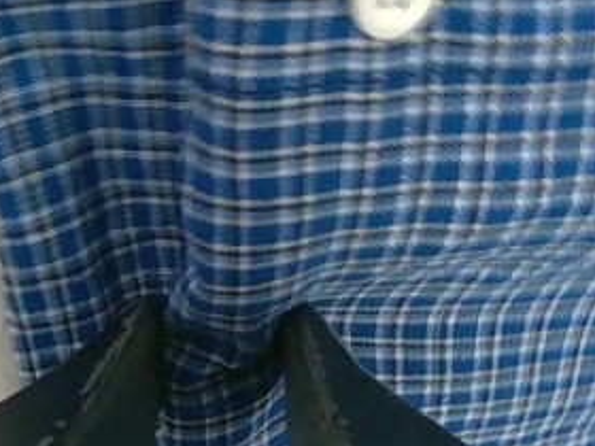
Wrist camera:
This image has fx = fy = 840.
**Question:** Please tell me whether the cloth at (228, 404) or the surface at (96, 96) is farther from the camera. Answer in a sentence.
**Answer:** For the cloth at (228, 404) versus the surface at (96, 96), the deeper object is the cloth at (228, 404).

